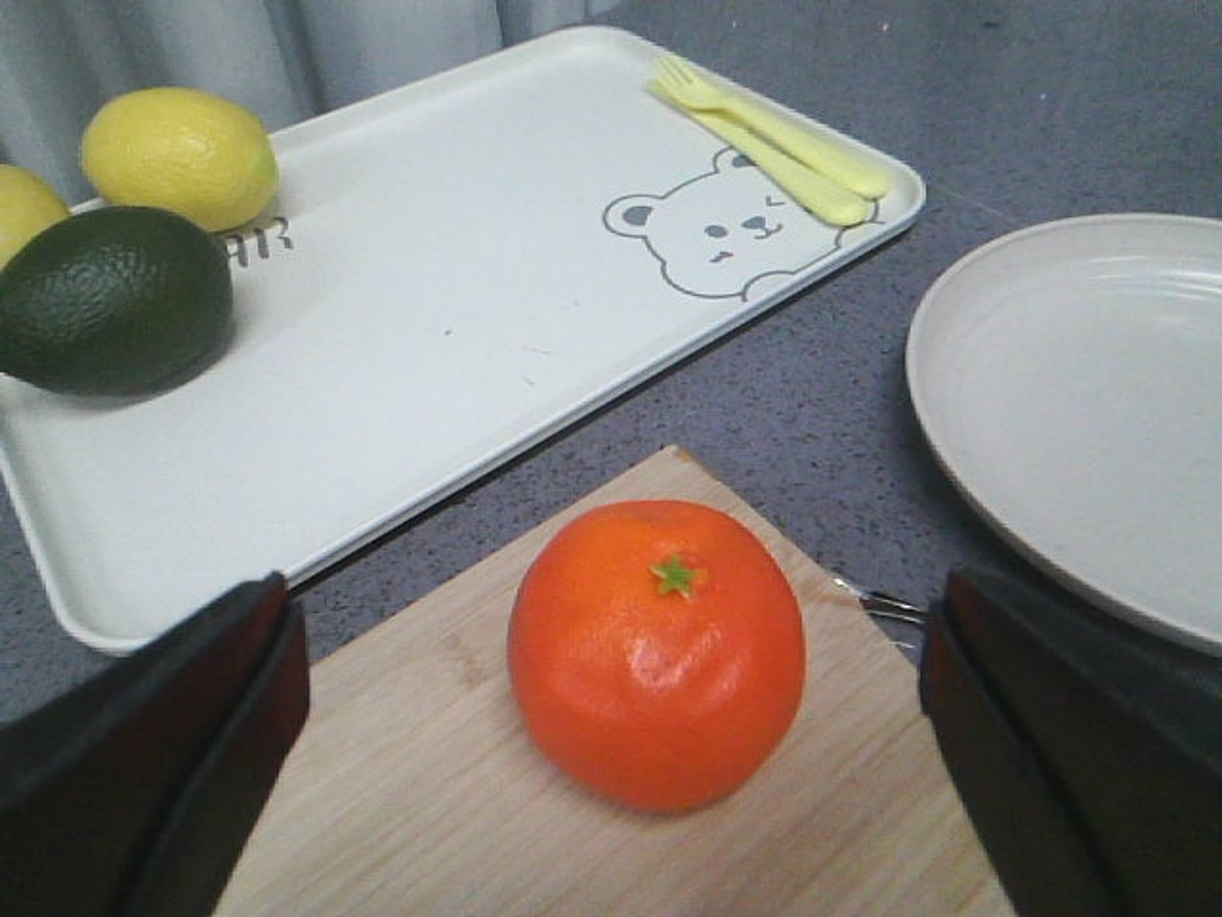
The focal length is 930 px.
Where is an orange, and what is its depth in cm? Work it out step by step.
Location: (659, 652)
Edge pixels: (656, 499), (656, 810)
Apparent size = 810 - 499 = 311 px
Actual size: about 7.0 cm
Distance from the camera = focal length * actual size / apparent size = 930 * 7.0 / 311 = 20.9 cm
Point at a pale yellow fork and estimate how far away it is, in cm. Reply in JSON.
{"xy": [810, 149], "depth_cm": 44.4}
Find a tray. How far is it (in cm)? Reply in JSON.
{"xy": [480, 287], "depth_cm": 39.8}
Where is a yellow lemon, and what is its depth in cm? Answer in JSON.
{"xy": [182, 157], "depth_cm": 39.0}
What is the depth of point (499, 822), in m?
0.228
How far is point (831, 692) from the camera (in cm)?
24.8
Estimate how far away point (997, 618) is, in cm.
9.0
